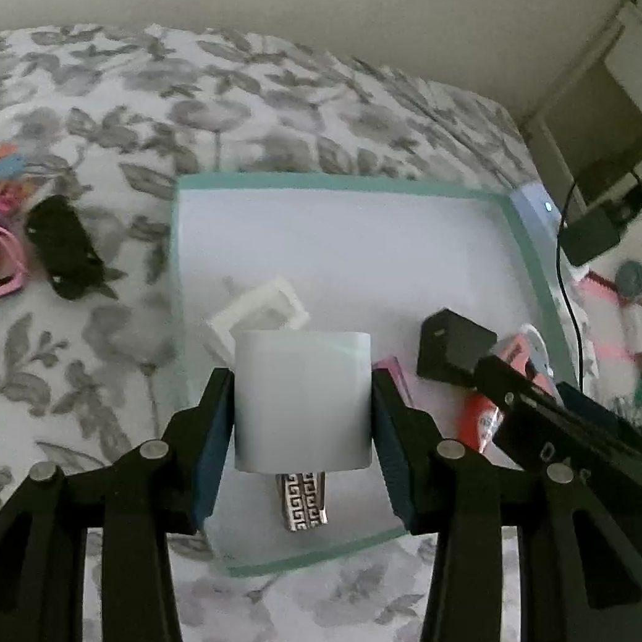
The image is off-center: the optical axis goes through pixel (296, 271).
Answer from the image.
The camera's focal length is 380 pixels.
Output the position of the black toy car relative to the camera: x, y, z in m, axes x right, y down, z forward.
(-0.140, -0.021, 0.197)
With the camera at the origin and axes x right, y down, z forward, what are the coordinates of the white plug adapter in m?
(0.001, 0.035, 0.106)
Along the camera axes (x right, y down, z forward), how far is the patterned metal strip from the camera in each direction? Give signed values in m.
(0.003, 0.118, 0.181)
